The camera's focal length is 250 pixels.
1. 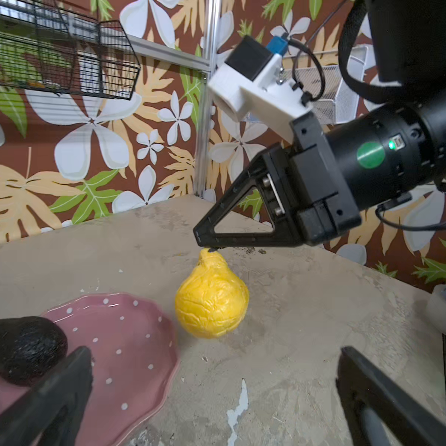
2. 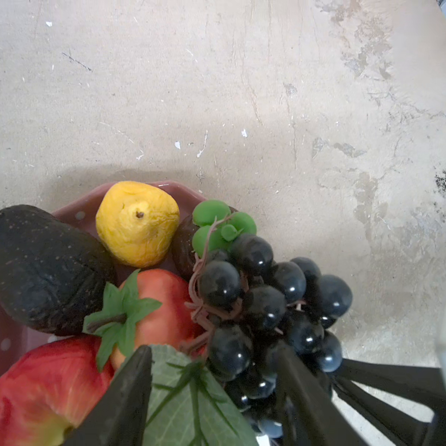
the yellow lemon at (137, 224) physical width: 1.9 inches
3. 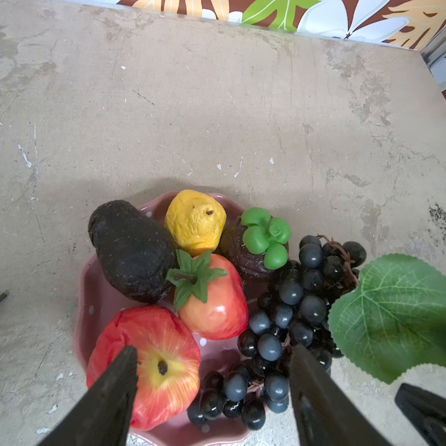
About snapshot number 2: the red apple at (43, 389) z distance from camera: 4.3 inches
